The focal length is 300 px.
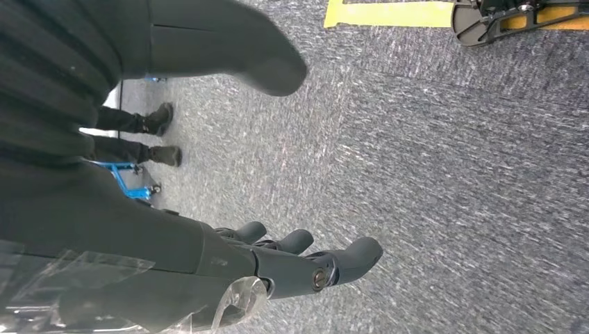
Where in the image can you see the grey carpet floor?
(451, 174)

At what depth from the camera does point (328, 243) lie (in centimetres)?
72.0

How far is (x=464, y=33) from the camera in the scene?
0.496 meters
